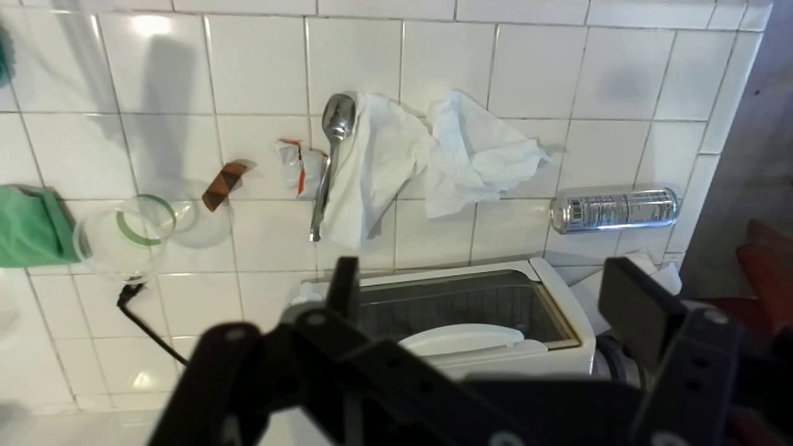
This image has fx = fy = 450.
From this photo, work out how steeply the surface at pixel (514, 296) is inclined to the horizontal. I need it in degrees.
31

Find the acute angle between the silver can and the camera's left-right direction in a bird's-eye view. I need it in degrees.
1

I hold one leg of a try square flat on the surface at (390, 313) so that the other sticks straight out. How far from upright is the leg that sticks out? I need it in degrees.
45

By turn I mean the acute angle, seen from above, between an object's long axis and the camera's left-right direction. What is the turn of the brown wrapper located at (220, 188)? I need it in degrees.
51

